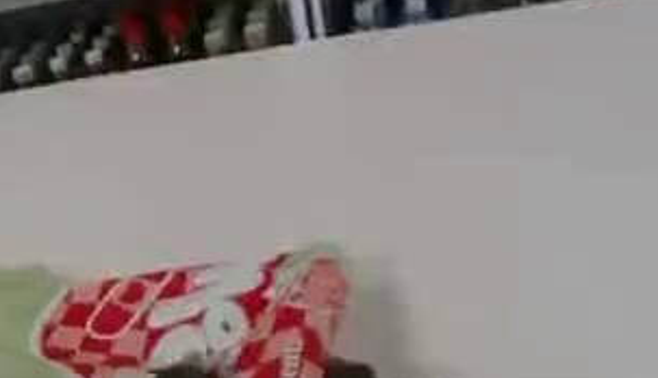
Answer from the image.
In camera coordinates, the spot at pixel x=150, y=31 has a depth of one hundred twenty-six centimetres.
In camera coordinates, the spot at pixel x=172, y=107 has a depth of forty-four centimetres.
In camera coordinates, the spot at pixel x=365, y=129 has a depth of thirty-seven centimetres.
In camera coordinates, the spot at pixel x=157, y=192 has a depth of thirty-five centimetres.
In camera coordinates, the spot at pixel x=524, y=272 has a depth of twenty-six centimetres.
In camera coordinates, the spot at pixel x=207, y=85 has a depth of forty-six centimetres.
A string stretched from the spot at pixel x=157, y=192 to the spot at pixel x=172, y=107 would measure ten centimetres.
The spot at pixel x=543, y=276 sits twenty-six centimetres from the camera.
